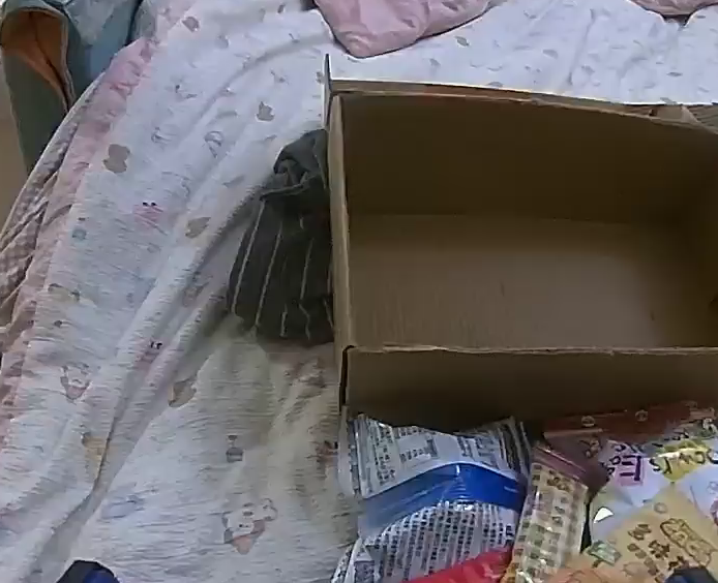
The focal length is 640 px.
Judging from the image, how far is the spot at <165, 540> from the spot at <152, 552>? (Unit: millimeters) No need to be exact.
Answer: 9 mm
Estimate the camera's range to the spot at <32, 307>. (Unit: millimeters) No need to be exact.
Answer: 369 mm
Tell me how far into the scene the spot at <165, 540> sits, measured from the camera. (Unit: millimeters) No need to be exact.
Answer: 276 mm
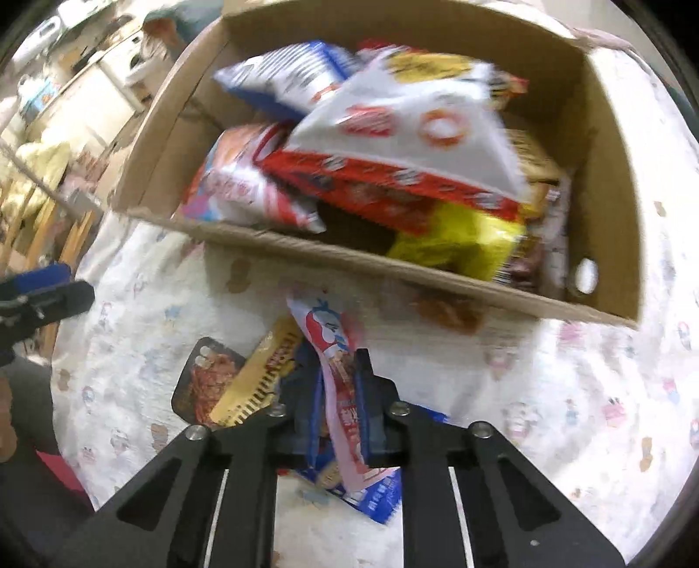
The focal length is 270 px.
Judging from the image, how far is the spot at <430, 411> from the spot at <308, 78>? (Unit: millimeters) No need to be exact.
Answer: 197 mm
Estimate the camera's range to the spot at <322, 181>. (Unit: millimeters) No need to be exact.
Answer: 139 mm
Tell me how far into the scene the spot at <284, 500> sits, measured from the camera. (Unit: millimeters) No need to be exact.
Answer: 126 mm
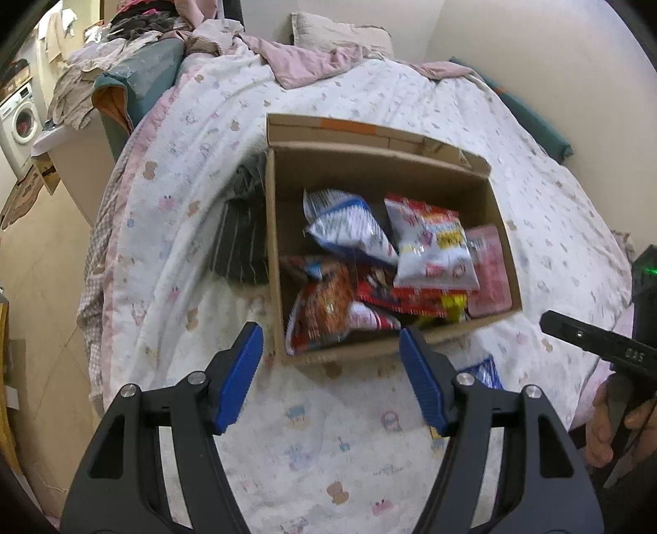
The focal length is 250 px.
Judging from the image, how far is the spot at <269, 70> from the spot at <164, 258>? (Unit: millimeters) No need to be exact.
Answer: 614 mm
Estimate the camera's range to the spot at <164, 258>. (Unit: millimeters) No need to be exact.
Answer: 260 mm
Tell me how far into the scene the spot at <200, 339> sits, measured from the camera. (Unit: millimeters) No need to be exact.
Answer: 235 mm
